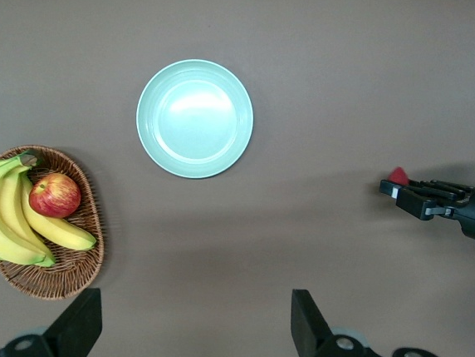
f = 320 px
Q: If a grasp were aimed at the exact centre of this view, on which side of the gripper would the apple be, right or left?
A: left
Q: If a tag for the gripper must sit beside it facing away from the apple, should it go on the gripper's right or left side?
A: right
